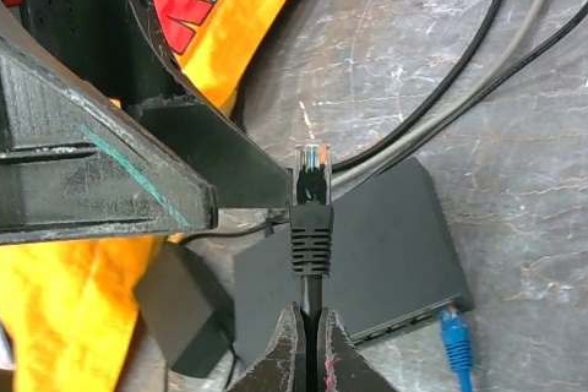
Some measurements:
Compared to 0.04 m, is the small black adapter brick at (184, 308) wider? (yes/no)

yes

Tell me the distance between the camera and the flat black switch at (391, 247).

0.286 m

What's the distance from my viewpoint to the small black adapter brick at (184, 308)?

0.361 m

